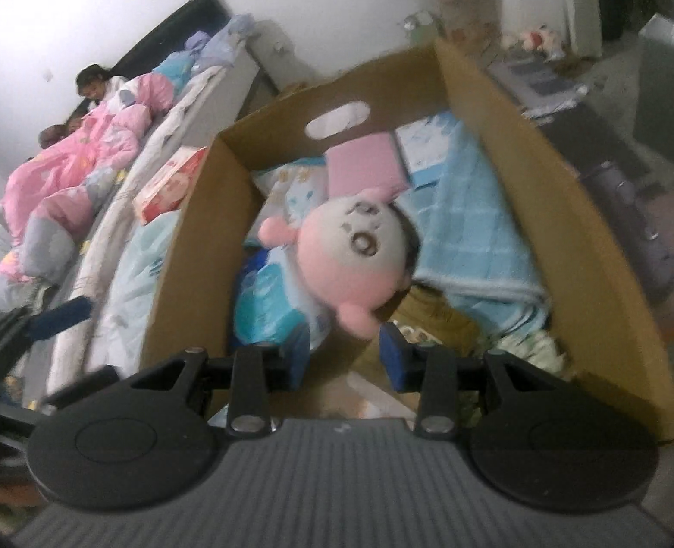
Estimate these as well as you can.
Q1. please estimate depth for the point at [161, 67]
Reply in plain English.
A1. Looking through the camera, the point at [161, 67] is about 129.7 centimetres away.

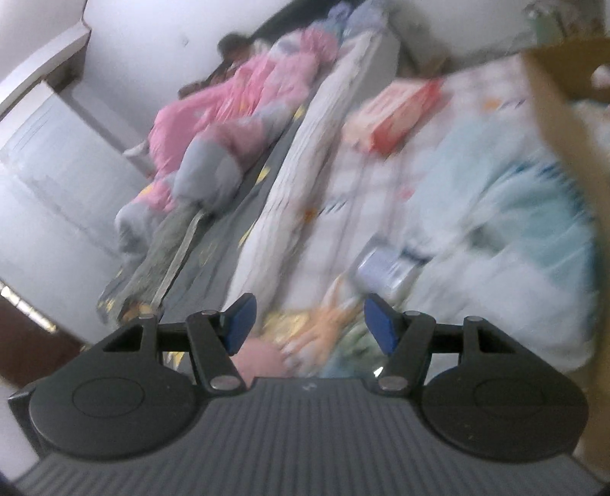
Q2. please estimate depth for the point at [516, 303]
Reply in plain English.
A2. Looking through the camera, the point at [516, 303] is about 13.5 centimetres away.

